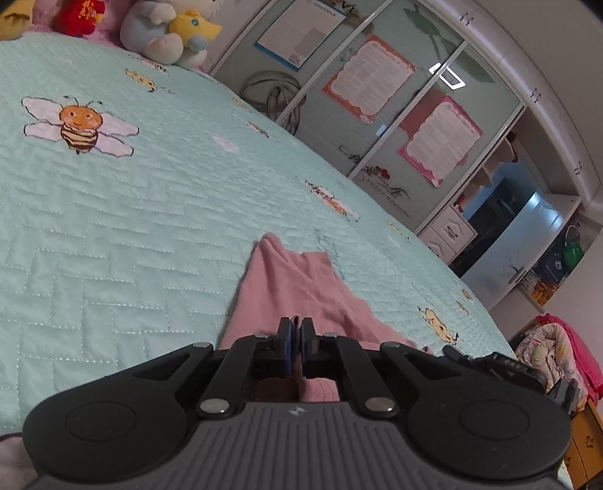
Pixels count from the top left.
Q: Could you estimate how far the pink garment at (298, 287) is from the camera?
A: 0.2 meters
B: 0.4 meters
A: A
Q: Range to the point at (397, 104)?
A: 1.8 meters
B: 1.0 meters
A: A
Q: Which is nearest the camera out of the mint quilted bedspread at (113, 234) and the point at (430, 169)?
A: the point at (430, 169)
B: the mint quilted bedspread at (113, 234)
A: B
Q: So how far away from us is the point at (339, 16) in this picture?
A: 2.5 meters
B: 1.5 meters
C: 4.0 meters
A: B
Q: I want to know how far the point at (405, 187) is from the camera.
A: 2.0 meters
B: 3.4 meters
C: 5.7 meters
A: A
Q: Which one is farther, camera-wise: the point at (152, 310) or the point at (148, 243)?
A: the point at (148, 243)
B: the point at (152, 310)
A: A
Q: Straight-line distance, the point at (324, 26) to the mint quilted bedspread at (113, 234)?
A: 4.6 meters
B: 2.3 meters
A: B
Q: What's the distance to the point at (324, 26) from the camera position?
A: 2.6 meters
B: 1.6 meters
A: B
